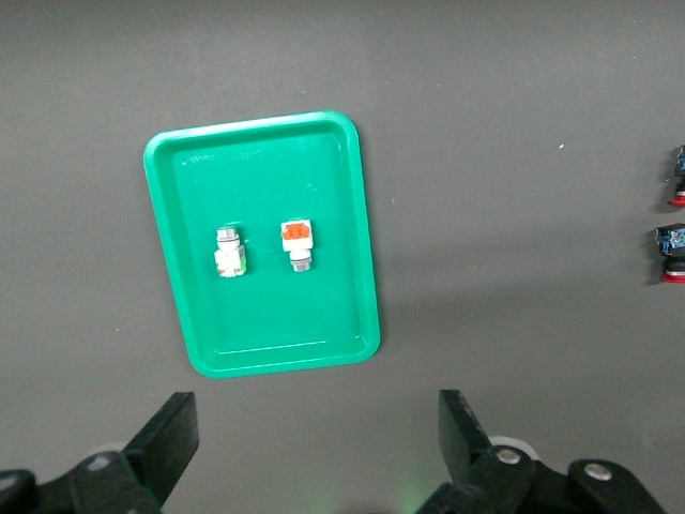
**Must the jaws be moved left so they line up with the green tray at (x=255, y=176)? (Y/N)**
Y.

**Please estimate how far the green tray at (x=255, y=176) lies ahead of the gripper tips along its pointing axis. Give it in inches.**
15.2 in.

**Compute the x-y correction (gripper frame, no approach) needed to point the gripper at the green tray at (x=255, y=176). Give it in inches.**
4.2 in left, then 5.5 in up.

